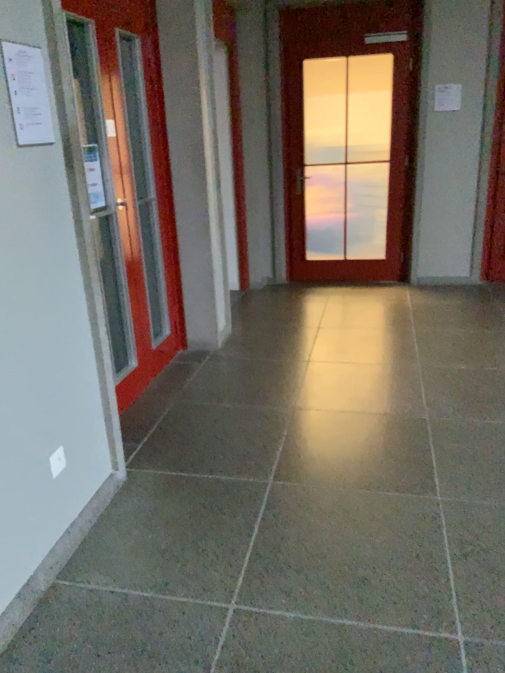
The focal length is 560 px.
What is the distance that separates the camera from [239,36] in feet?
16.3

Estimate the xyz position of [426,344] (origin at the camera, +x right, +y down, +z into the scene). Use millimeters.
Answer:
(1189, 104, 3828)

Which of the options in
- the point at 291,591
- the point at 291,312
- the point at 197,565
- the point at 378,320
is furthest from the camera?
the point at 291,312

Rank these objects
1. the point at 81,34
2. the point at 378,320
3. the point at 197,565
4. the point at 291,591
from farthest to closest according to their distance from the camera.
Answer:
the point at 378,320
the point at 81,34
the point at 197,565
the point at 291,591

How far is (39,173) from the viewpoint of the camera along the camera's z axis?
1.84 meters

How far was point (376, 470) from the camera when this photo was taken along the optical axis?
245 centimetres

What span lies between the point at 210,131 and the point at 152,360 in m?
1.53

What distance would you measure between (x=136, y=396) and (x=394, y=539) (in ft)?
5.63

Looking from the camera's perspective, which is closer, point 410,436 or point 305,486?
point 305,486

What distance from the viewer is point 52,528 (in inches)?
78.1

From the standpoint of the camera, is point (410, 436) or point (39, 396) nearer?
point (39, 396)

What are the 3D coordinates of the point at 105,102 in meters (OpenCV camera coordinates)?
(-0.73, -1.13, 2.81)

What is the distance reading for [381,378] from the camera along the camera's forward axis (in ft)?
10.9

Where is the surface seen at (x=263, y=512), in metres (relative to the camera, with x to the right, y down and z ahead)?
(0.05, 0.72, 2.22)

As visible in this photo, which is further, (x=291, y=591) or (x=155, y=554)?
(x=155, y=554)

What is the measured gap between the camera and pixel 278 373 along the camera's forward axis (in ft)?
11.4

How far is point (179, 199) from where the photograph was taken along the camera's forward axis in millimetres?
3582

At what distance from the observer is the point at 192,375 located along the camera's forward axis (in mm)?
3518

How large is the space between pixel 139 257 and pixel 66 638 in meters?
2.13

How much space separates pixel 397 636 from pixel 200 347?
8.32ft

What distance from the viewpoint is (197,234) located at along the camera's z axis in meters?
3.71

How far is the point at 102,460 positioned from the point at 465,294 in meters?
3.66

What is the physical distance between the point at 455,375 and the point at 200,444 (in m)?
1.60
